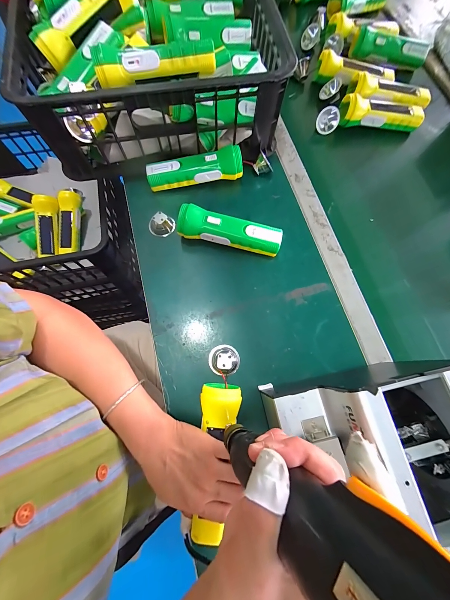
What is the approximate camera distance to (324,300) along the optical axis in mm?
370

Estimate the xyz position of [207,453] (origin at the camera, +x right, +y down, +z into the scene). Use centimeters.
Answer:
(-1.9, 16.7, 25.3)

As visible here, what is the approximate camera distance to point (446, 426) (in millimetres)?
211

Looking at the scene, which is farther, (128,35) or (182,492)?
(128,35)

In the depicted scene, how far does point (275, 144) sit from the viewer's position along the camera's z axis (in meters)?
0.450

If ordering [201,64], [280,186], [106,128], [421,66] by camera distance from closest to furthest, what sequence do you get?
[201,64]
[106,128]
[280,186]
[421,66]

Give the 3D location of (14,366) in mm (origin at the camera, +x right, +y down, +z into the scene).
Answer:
(-188, 59, 207)

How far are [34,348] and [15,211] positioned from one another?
0.564 metres

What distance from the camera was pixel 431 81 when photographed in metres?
0.544

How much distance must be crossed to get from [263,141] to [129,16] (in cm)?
29.3

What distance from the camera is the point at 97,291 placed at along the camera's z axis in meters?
0.653

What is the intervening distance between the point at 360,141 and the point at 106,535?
2.488 ft

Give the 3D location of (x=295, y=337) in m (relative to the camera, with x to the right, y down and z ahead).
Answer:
(0.107, 0.057, 0.351)

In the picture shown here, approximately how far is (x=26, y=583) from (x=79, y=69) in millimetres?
606

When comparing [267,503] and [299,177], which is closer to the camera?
[267,503]

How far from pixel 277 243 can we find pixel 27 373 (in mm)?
338

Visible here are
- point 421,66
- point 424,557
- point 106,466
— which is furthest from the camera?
point 421,66

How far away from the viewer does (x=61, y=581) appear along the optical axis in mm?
161

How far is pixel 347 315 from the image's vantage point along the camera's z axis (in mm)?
361

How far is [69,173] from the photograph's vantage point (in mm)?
421

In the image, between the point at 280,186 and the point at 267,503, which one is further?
the point at 280,186

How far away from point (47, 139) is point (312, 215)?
0.450 metres

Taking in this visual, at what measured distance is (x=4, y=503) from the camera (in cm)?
15.8
